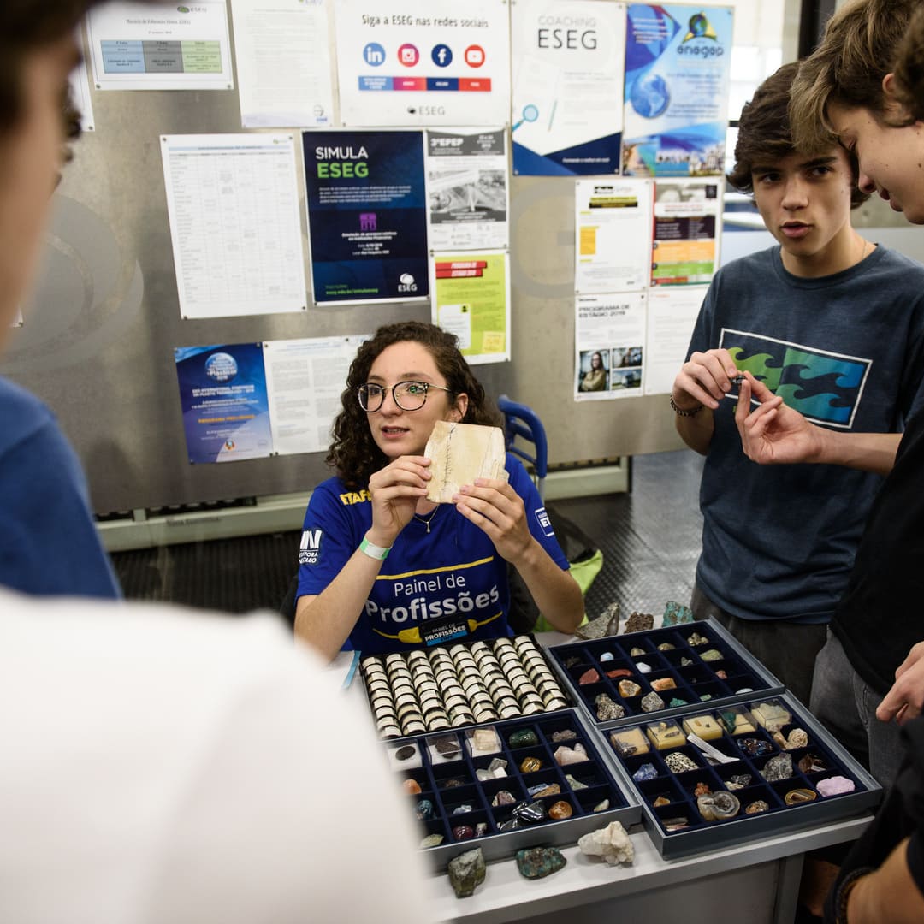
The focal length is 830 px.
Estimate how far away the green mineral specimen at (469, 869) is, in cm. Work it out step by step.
Opposite edges: (467, 850), (466, 897)
True size ≈ 7.1 cm
Apparent size = √((467 − 466)² + (897 − 850)²) = 47 px
Distance = focal length × true size ÷ apparent size = 830 × 7.1 ÷ 47 = 125.4 cm
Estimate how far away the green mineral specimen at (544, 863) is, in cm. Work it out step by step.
Opposite edges: (517, 866), (565, 857)
True size ≈ 7.7 cm
Apparent size = √((565 − 517)² + (866 − 857)²) = 49 px
Distance = focal length × true size ÷ apparent size = 830 × 7.7 ÷ 49 = 130.4 cm
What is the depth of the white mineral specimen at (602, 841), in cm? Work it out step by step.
Opposite edges: (577, 844), (632, 844)
True size ≈ 8.7 cm
Apparent size = 632 − 577 = 55 px
Distance = focal length × true size ÷ apparent size = 830 × 8.7 ÷ 55 = 131.3 cm
